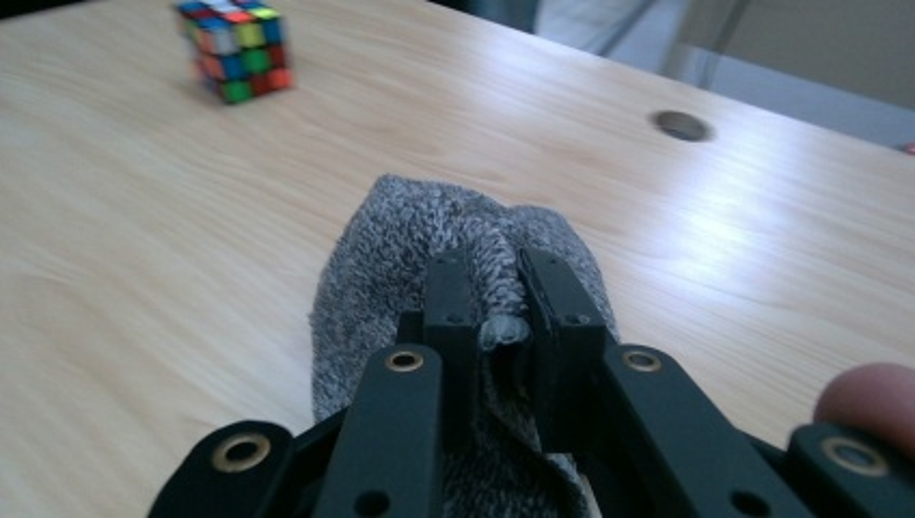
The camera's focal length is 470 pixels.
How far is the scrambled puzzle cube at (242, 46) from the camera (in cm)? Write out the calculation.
Physical size ≈ 6.4 cm
Edges: (195, 55), (282, 39)
Size in the image = √((282 − 195)² + (55 − 39)²) = 88 px
Depth = focal length × physical size ÷ size in the image = 470 × 6.4 ÷ 88 = 34.2 cm
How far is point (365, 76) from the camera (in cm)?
40.1
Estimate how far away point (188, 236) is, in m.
0.257
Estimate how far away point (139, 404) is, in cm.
19.0
